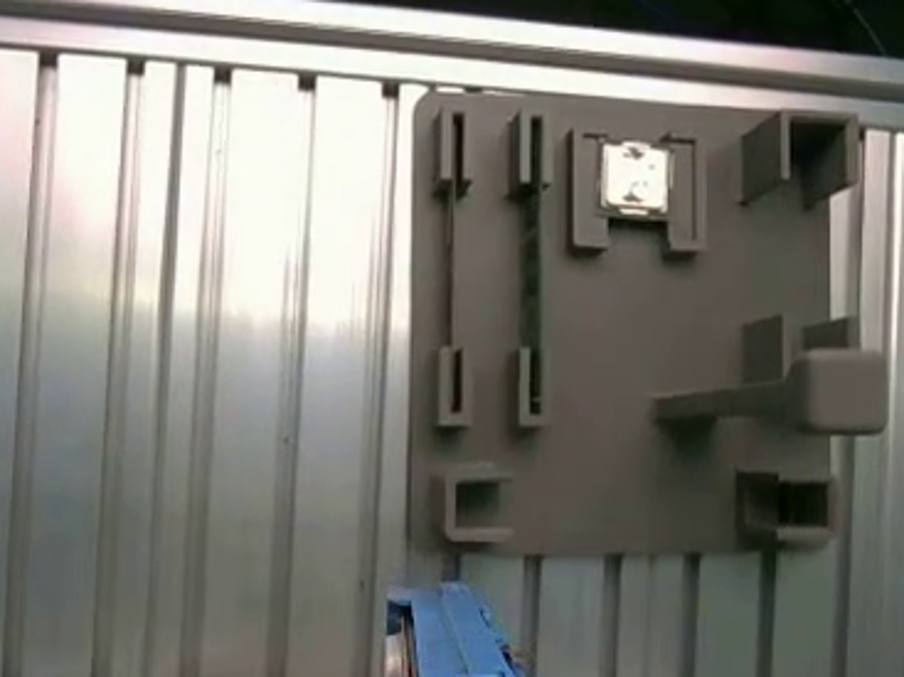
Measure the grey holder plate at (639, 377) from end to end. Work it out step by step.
Actual size ~ 21.3 cm
Opposite edges: (646, 553), (652, 108)
Size in pixels = sqrt((652 - 646)**2 + (553 - 108)**2) = 445 px
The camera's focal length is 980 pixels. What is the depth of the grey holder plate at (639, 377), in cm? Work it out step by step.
Distance from the camera = focal length * actual size / size in pixels = 980 * 21.3 / 445 = 46.9 cm
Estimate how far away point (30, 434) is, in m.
0.441
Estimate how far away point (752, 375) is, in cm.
45.8
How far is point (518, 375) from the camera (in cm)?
44.1
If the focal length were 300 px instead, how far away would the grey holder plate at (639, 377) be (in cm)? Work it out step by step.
Distance from the camera = focal length * actual size / size in pixels = 300 * 21.3 / 445 = 14.4 cm
